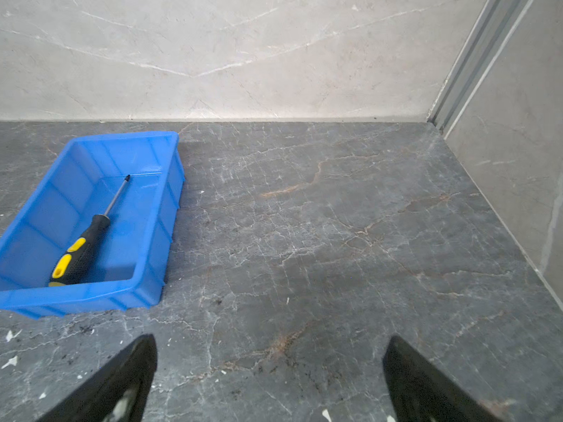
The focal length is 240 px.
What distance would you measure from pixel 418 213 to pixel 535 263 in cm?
16.2

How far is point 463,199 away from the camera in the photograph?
32.3cm

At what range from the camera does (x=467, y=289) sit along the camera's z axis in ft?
0.815

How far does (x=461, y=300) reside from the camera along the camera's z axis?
0.241 metres

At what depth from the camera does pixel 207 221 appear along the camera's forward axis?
0.942 ft

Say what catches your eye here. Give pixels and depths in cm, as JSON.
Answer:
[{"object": "bin", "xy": [56, 299], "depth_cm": 16.9}, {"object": "screwdriver", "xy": [84, 248], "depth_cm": 23.3}]

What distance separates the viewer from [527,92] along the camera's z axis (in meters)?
0.330

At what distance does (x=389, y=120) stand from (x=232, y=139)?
0.306m

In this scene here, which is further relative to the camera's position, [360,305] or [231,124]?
[231,124]

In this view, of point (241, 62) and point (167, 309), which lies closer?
point (167, 309)

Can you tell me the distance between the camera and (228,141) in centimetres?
38.7

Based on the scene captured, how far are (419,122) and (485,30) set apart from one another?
5.33 inches

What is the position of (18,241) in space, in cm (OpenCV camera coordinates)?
(-23.8, 2.6, 20.3)

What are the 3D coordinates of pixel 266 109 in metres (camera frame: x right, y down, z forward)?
(-0.031, -0.180, 0.445)

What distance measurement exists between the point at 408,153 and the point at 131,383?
416 millimetres

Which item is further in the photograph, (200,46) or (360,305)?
(200,46)

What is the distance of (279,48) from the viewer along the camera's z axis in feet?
1.238

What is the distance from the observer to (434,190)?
13.07 inches
